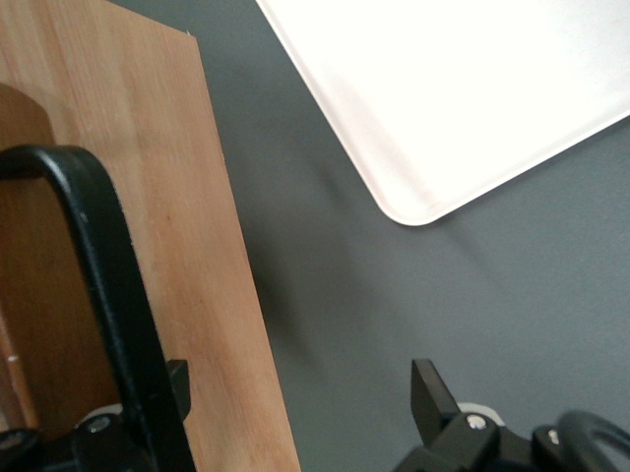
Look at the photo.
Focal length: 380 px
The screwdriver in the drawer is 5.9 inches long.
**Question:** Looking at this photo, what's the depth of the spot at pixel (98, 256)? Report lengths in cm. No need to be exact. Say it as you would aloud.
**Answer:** Ten centimetres.

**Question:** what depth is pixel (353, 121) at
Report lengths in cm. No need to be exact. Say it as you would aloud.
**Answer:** Thirty-four centimetres.

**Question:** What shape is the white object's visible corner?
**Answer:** Rounded

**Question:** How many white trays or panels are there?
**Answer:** There is one.

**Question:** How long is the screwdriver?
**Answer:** 5.9 inches

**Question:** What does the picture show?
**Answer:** A close view of a grey surface with a wooden piece on the left, a white flat object with a raised-looking edge at the top right, and black gripper parts at the edges.

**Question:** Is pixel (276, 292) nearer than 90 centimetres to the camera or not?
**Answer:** Yes.

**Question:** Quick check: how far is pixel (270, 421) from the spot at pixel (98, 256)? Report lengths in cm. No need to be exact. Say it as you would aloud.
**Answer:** Fifteen centimetres.

